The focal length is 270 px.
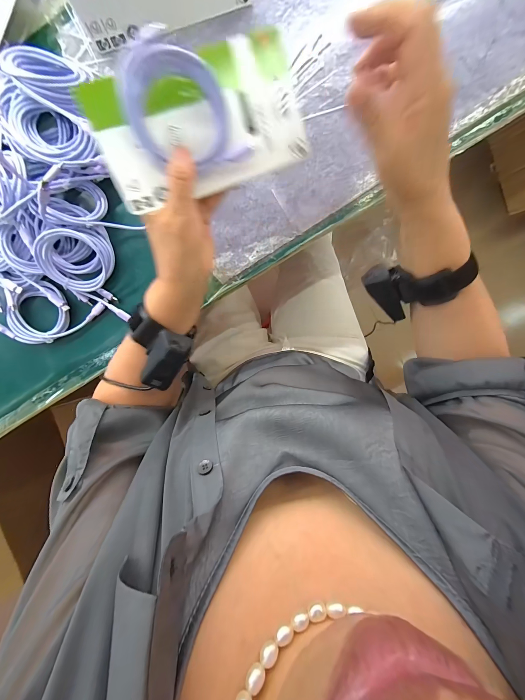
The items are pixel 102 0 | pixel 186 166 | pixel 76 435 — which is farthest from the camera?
pixel 102 0

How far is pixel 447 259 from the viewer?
0.824ft

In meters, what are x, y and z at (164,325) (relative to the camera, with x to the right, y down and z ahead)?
(-0.103, -0.025, 0.281)

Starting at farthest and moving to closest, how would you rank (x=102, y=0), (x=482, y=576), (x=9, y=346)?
1. (x=9, y=346)
2. (x=102, y=0)
3. (x=482, y=576)

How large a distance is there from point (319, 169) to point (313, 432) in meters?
0.323

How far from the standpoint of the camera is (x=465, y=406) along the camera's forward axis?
0.258m

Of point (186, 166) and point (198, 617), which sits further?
point (186, 166)

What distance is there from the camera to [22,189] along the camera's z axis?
306 millimetres

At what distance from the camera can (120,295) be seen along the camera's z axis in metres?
0.372

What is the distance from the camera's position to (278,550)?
174 mm

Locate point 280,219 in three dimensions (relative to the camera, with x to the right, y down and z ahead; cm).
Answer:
(2.4, -17.0, 35.0)

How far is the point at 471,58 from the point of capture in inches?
12.55

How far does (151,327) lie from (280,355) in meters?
0.213

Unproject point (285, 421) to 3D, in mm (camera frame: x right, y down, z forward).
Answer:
(22, 66, 248)

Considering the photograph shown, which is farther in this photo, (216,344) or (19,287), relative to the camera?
(216,344)

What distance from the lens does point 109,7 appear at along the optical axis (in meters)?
0.300

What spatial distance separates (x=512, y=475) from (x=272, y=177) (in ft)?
1.277

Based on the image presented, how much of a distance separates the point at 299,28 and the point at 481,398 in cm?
47.0

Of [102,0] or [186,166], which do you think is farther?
[102,0]

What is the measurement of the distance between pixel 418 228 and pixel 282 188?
0.185m

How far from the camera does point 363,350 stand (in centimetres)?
53.9

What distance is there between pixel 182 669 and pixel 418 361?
32.4cm

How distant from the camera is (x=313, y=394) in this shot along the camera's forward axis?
29.8cm
